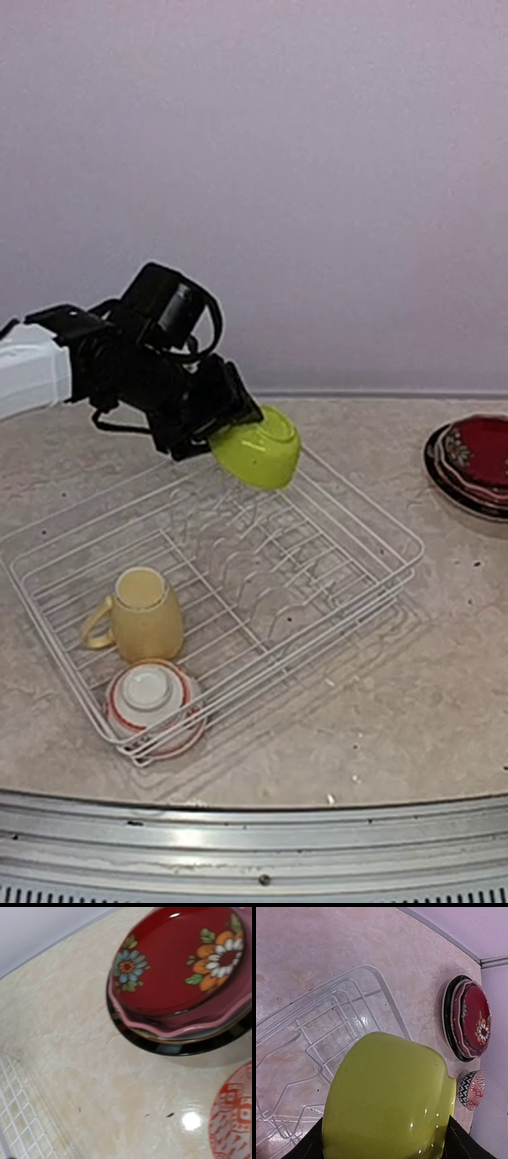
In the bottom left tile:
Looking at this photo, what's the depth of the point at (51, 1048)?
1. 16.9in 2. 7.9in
1.
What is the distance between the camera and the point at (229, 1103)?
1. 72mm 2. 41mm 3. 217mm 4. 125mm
3.
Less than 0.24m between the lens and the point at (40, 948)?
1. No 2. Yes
1.
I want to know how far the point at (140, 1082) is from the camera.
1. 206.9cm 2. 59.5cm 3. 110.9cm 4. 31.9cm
4.
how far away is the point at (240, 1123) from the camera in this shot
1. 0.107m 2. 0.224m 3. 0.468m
2.
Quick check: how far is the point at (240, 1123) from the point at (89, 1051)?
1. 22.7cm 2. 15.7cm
1.
